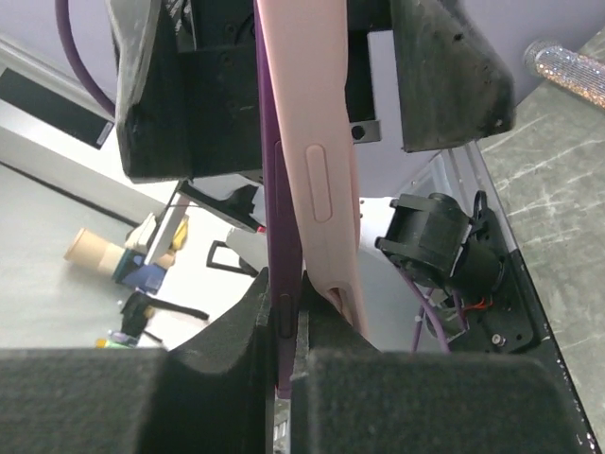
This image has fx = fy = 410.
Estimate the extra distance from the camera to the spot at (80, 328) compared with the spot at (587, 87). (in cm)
216.5 centimetres
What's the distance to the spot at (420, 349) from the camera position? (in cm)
52.7 centimetres
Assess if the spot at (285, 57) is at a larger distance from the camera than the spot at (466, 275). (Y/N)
N
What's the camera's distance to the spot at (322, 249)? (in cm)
9.4 centimetres
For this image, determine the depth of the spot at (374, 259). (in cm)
73.3 centimetres
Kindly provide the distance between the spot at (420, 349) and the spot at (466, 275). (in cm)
14.1 centimetres
